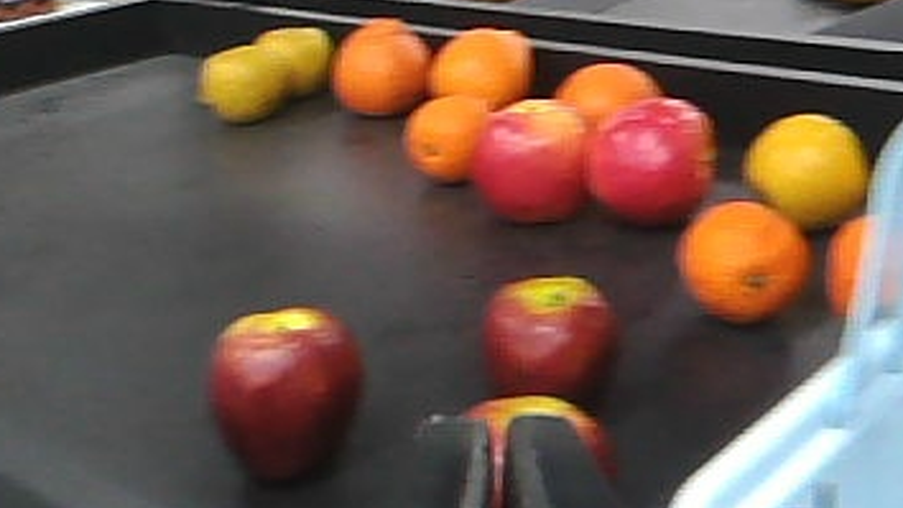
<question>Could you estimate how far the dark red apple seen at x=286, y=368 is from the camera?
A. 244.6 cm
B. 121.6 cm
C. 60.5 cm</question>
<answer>C.</answer>
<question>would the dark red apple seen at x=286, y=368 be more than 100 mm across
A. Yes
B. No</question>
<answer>B.</answer>
